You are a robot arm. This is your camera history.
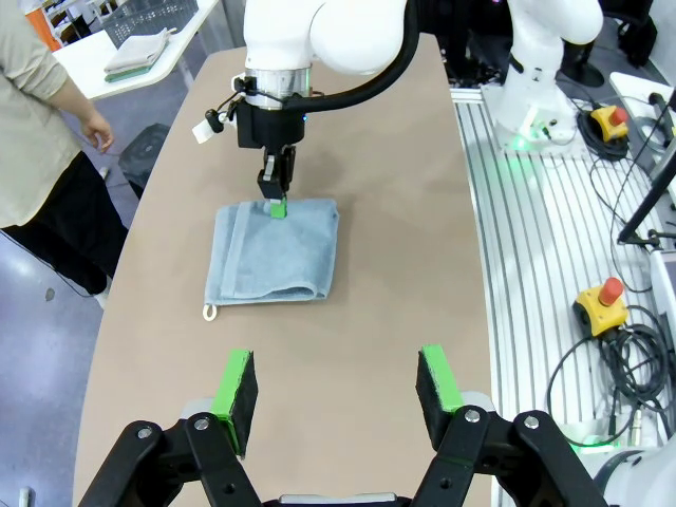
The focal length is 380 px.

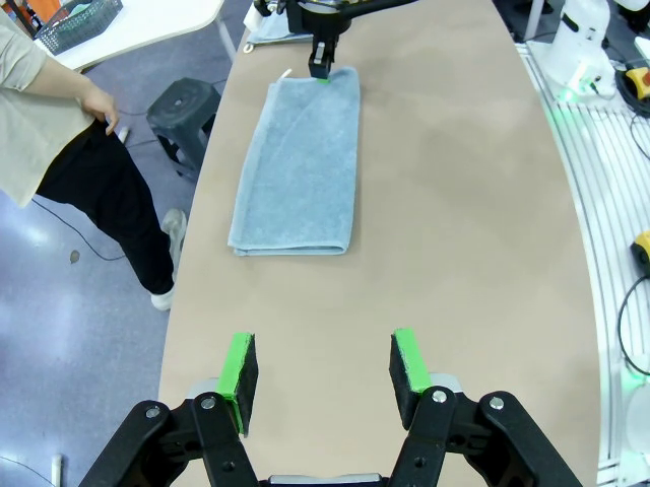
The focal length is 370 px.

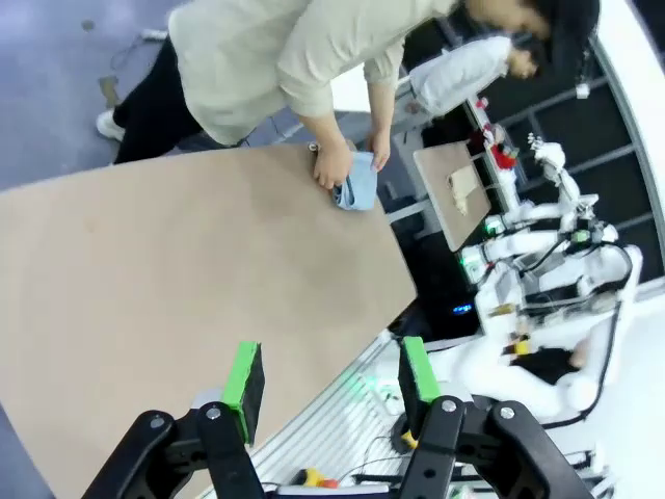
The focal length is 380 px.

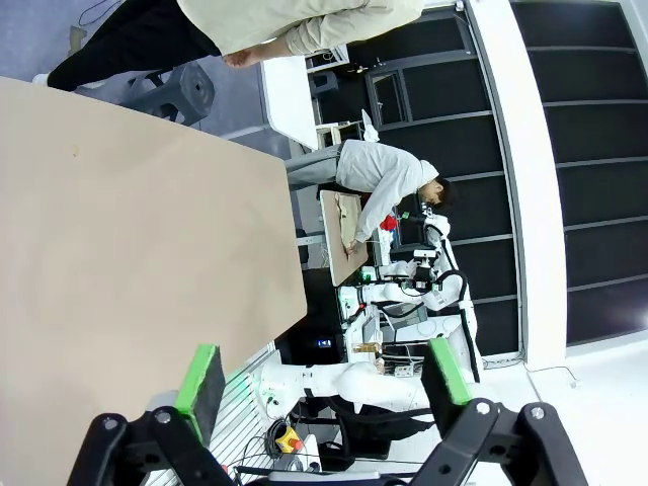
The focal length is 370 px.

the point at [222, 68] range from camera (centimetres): 263.9
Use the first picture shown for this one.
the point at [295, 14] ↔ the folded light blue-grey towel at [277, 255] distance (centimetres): 33.3
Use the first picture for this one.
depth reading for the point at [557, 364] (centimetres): 56.4
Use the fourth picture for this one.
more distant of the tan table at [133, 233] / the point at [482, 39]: point at [482, 39]
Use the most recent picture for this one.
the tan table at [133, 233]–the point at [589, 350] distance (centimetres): 566.0
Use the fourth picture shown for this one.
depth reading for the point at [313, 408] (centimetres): 298.3
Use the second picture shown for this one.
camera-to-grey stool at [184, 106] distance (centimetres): 132.8
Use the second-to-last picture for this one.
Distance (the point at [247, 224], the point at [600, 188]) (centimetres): 455.2
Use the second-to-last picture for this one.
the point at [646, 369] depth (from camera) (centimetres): 253.1
